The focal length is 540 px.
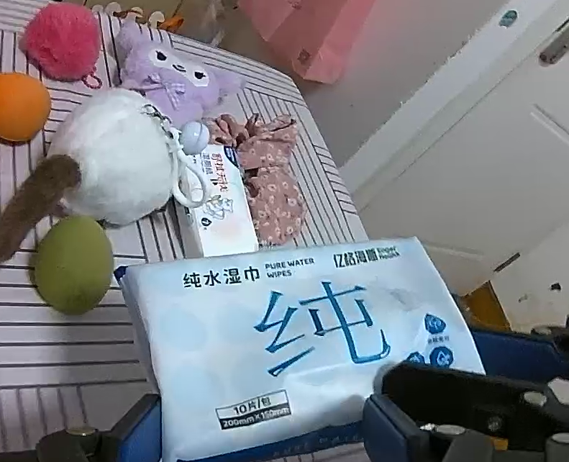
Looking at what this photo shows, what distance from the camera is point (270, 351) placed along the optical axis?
0.539 ft

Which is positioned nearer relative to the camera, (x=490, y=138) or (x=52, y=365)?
(x=52, y=365)

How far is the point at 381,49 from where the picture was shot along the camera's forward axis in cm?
94.4

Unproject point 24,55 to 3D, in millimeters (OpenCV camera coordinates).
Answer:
(-184, -130, 339)

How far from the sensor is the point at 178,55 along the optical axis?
1.265ft

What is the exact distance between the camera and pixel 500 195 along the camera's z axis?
1.28 m

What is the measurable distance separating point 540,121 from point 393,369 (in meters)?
1.08

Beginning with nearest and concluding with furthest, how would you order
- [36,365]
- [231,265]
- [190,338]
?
[190,338] < [231,265] < [36,365]

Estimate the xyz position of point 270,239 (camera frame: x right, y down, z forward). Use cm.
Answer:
(-1.0, 0.6, 35.9)

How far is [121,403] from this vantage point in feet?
0.78

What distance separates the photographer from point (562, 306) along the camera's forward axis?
155.9 centimetres

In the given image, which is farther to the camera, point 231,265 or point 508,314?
point 508,314

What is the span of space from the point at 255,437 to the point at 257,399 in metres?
0.01

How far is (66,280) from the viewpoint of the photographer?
23.7 centimetres

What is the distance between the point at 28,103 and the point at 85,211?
7.9cm

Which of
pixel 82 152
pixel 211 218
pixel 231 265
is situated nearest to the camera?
pixel 231 265

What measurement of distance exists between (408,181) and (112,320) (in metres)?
0.94

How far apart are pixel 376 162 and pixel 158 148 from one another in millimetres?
802

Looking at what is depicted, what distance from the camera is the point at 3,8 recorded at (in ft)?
1.16

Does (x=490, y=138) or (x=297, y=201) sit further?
(x=490, y=138)

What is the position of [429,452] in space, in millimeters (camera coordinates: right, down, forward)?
(32, 47, 106)

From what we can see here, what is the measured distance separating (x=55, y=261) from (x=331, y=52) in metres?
0.84

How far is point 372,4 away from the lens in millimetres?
926
